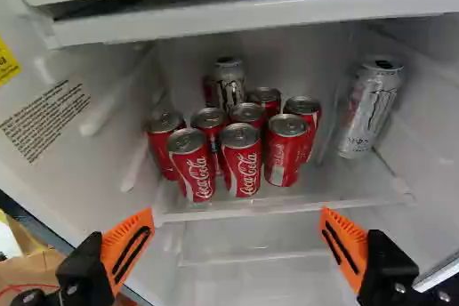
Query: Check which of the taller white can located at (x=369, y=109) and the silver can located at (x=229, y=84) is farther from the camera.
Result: The silver can is further away.
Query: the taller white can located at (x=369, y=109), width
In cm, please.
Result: About 5.9 cm.
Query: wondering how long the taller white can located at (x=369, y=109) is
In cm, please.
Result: Estimated 15.7 cm.
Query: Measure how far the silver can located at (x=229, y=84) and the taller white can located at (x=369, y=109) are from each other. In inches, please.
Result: That's roughly 8.5 in.
